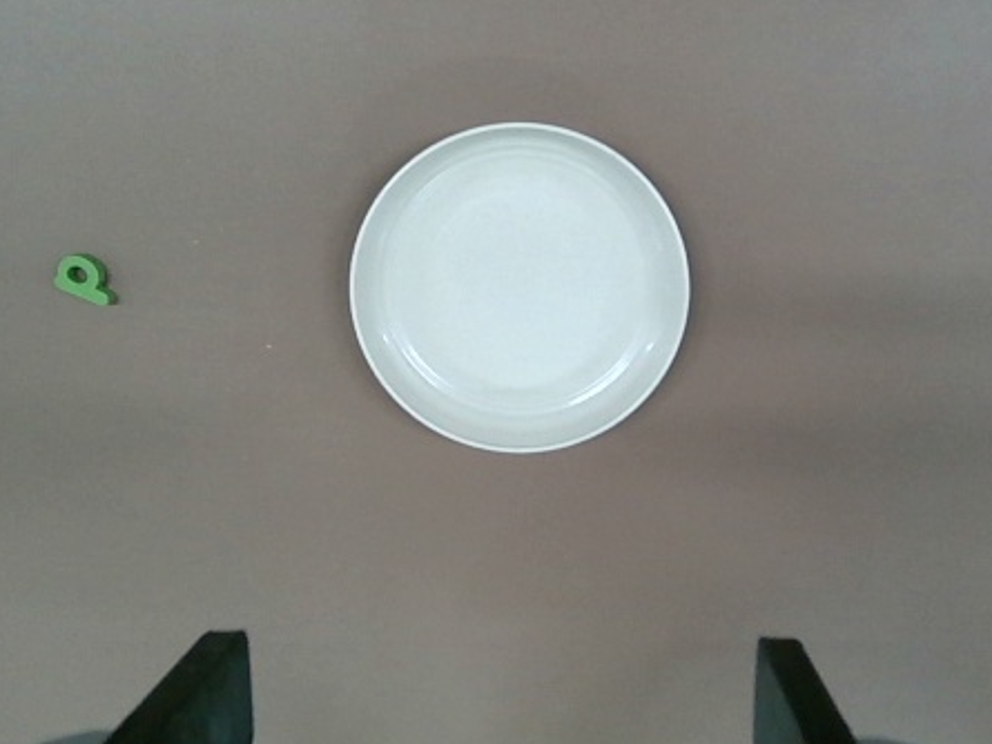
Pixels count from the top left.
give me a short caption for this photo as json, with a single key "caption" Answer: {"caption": "an empty pale plate and a small green letter on a plain brownish-grey surface"}
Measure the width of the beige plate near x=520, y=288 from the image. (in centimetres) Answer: about 19.8 cm
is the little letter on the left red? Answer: no, the little letter on the left is green.
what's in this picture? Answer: a top-down view of a round, pale plate with a small green letter-shaped piece off to its left on a plain surface, and two dark gripper fingers at the bottom edge.
